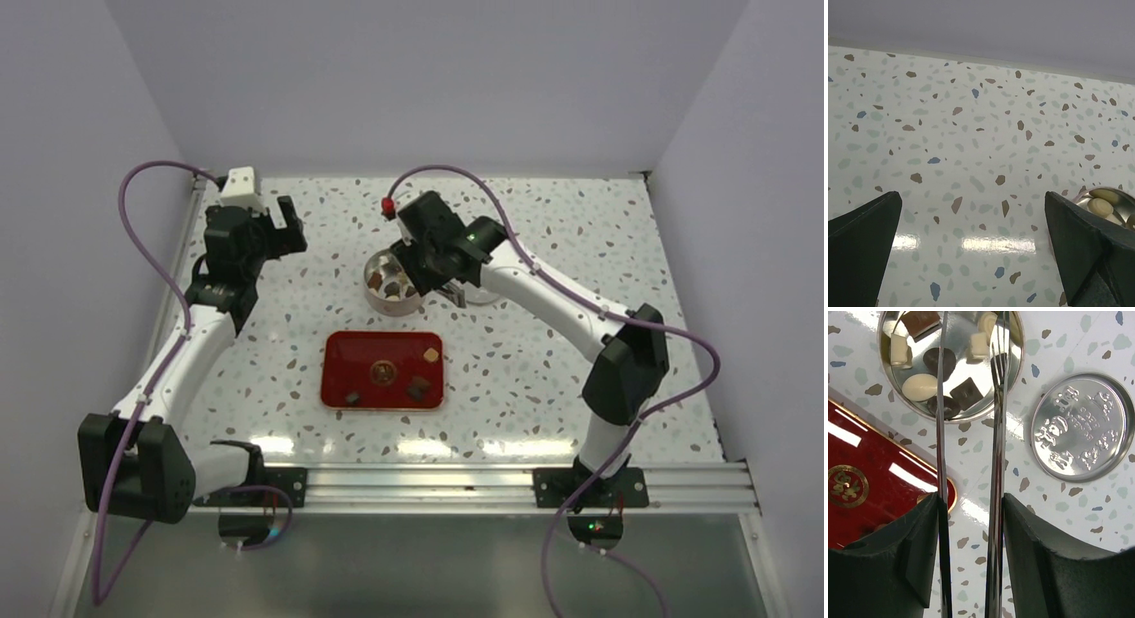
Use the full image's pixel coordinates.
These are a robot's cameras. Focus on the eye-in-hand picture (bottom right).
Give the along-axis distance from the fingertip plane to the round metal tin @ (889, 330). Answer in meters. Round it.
0.18 m.
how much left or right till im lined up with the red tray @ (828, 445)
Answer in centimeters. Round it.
Left 17 cm.
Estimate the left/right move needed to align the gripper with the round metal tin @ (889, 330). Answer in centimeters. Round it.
Left 8 cm.
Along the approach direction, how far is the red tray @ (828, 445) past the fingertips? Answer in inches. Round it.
5 in.
